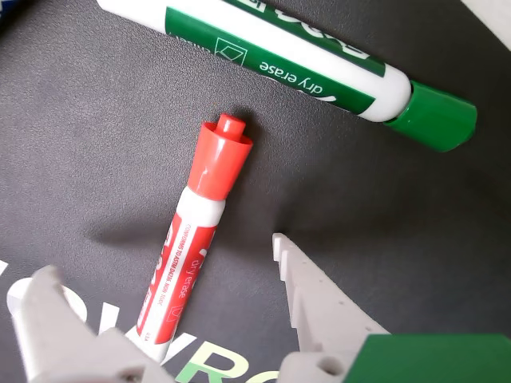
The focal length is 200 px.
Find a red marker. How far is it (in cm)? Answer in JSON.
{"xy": [222, 149], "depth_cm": 6.6}
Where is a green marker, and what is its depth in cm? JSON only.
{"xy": [247, 32], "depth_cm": 5.9}
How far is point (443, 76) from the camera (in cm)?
7.2
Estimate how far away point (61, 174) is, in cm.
8.2
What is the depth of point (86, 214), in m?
0.089
